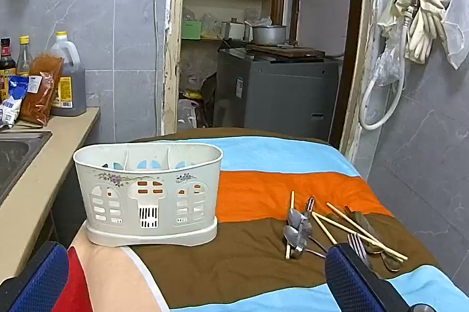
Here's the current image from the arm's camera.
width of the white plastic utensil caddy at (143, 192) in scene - 173 mm
